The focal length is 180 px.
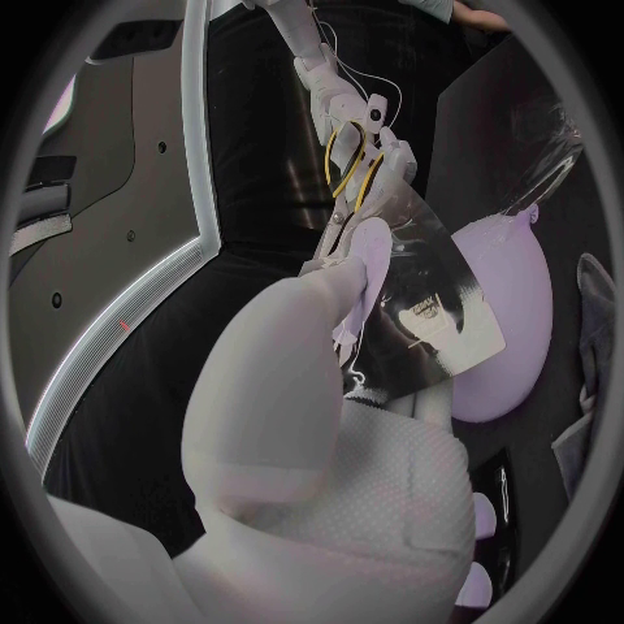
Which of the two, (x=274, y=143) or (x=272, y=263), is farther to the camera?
(x=272, y=263)

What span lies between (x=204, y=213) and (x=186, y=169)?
1.234 ft

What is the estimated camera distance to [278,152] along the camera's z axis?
1.052 m

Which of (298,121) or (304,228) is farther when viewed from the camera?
(304,228)

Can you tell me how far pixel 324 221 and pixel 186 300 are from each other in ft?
3.763

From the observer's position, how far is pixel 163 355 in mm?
824

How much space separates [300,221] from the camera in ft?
4.241

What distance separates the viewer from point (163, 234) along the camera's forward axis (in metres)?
1.038

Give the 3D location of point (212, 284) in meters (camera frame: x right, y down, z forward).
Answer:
(-0.814, -0.187, 1.285)

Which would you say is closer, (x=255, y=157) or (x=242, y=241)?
(x=255, y=157)

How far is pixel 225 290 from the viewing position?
1.212m

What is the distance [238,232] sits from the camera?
5.024 ft

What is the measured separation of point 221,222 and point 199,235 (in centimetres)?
26.6

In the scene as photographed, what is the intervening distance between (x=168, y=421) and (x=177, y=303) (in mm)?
819

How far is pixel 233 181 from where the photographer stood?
1.279 metres

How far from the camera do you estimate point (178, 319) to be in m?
1.025

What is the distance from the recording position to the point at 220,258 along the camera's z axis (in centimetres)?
156.9

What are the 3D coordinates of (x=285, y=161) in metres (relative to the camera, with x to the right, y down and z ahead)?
(-0.199, -0.862, 1.076)

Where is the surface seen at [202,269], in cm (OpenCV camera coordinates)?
(-104.3, -32.4, 144.7)

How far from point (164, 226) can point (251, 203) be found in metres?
0.741

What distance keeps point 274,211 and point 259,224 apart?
194 millimetres
